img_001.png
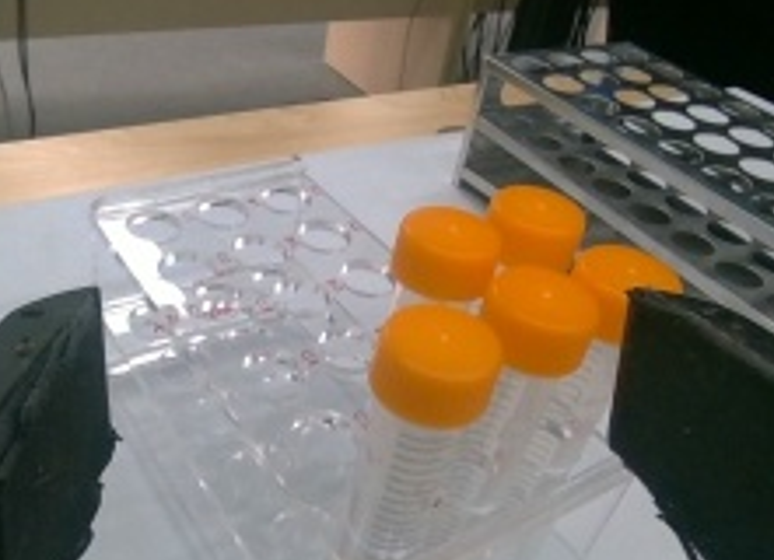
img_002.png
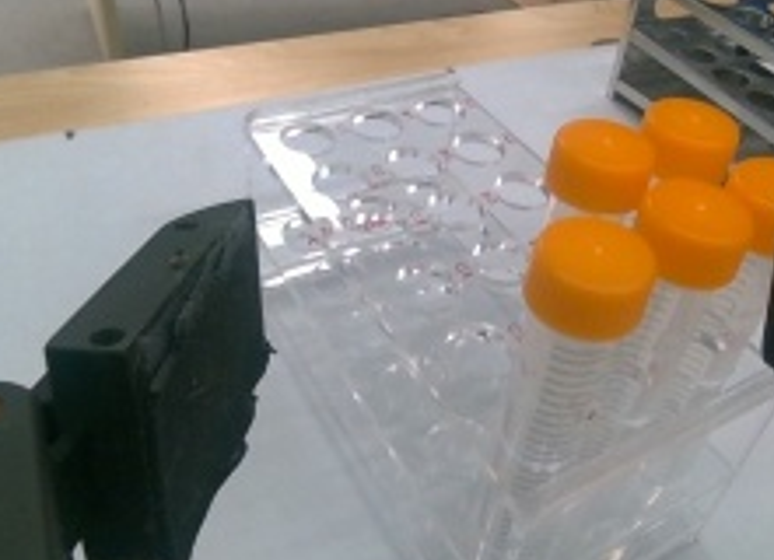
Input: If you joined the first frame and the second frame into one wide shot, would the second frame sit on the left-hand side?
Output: yes
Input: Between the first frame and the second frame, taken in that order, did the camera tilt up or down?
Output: down
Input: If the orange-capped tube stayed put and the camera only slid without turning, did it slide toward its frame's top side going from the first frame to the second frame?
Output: no
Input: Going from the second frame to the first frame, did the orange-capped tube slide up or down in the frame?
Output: down
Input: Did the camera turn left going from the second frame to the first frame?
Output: no
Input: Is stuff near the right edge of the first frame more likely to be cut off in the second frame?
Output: yes
